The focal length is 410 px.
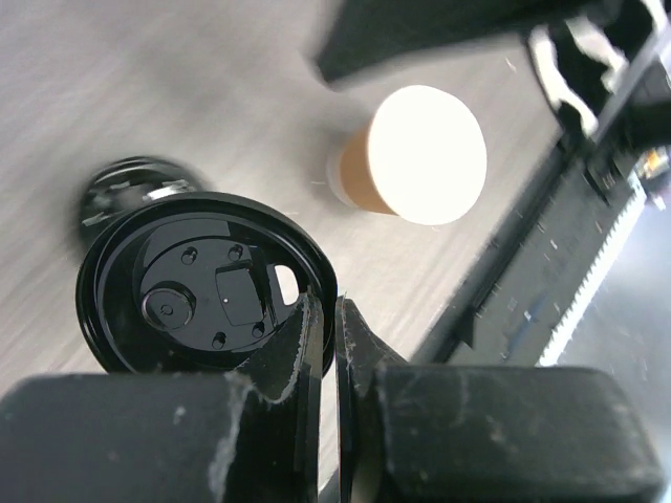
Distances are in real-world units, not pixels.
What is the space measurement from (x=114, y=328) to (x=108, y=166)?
0.16 metres

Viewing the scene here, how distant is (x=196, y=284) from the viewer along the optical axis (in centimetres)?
14.9

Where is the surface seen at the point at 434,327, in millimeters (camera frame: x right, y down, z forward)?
(96, 72, 403)

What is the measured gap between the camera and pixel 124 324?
149 mm

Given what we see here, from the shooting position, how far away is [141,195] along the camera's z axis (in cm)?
26.8

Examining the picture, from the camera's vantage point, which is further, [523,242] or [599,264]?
[599,264]

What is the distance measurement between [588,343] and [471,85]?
1.102 ft

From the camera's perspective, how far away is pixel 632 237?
0.52 meters

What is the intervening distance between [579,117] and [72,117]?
18.96 inches

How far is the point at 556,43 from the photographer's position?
1.353 feet

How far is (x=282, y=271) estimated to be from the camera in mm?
153

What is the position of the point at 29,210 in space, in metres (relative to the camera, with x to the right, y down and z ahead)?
(-0.189, -0.027, 0.251)

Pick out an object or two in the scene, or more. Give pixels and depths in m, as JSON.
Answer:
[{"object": "tan paper cup", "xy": [419, 157], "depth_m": 0.263}, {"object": "round black plastic lid", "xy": [200, 294], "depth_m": 0.151}]

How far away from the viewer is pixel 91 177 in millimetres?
265

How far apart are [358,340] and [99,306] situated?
9.9cm

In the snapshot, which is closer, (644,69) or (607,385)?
(607,385)

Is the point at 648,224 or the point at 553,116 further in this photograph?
the point at 648,224

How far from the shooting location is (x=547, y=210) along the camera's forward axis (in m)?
0.46
